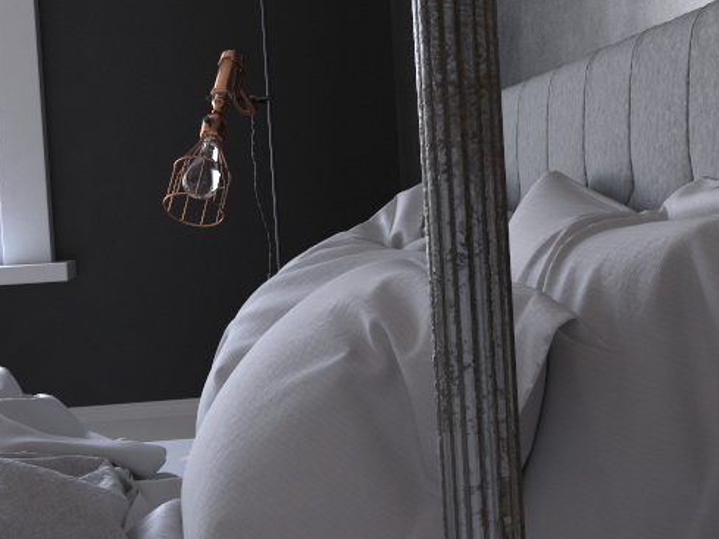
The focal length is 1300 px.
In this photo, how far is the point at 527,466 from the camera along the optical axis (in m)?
1.45

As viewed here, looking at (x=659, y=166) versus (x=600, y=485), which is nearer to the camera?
(x=600, y=485)

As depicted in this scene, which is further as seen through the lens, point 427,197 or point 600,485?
point 600,485

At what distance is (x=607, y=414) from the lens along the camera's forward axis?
1401 millimetres

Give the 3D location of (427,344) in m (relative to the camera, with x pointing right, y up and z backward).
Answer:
(0.07, -0.08, -1.38)

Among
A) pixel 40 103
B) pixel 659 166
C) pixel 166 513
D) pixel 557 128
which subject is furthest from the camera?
pixel 40 103

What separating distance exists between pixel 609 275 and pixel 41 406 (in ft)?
3.96

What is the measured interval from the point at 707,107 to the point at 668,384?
0.38m

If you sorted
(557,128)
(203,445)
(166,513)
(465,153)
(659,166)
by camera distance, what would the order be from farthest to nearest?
(557,128) > (166,513) > (659,166) > (203,445) > (465,153)

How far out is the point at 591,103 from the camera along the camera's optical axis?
80.4 inches

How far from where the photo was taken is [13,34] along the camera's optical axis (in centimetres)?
496

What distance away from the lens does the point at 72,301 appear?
517 centimetres

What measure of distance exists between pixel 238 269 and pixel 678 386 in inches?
156

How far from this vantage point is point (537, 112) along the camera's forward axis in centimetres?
239

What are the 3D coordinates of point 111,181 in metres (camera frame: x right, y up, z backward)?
(-0.99, 0.35, -5.17)

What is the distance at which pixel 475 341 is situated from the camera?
51cm

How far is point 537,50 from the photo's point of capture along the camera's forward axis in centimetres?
299

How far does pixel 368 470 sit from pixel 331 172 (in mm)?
3903

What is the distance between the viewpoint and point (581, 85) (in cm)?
211

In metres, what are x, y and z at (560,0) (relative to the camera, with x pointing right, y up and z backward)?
(0.43, 0.57, -2.77)

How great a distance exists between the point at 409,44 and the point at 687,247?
140 inches

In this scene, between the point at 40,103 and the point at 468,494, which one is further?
the point at 40,103

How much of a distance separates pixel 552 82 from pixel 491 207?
6.02 feet
